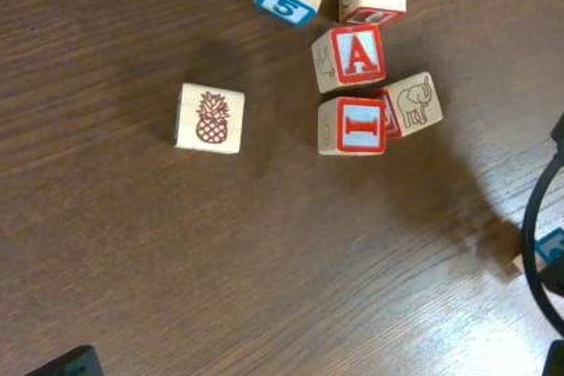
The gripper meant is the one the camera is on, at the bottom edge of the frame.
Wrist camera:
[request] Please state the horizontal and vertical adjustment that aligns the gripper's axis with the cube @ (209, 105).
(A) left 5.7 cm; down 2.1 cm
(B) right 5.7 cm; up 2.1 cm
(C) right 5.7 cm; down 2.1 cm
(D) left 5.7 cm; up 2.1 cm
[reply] (D) left 5.7 cm; up 2.1 cm
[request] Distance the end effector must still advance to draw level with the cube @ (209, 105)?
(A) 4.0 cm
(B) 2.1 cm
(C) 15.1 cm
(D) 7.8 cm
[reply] (C) 15.1 cm
